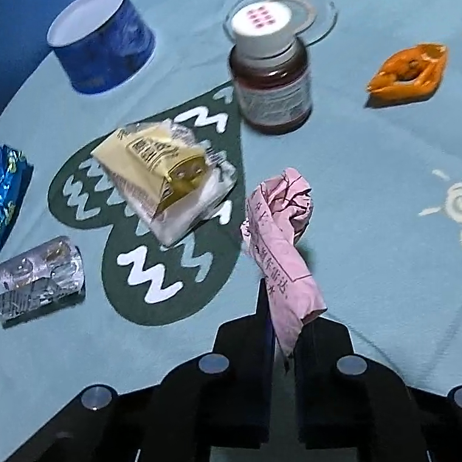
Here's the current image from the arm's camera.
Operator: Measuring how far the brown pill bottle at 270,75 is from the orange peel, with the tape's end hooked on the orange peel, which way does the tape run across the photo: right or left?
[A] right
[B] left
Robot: B
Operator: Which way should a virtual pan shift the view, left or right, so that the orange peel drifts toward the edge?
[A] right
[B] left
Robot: B
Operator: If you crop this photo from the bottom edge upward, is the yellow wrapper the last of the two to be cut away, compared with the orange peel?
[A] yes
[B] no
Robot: B
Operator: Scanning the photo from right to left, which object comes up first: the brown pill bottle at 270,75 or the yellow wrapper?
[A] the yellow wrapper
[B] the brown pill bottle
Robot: B
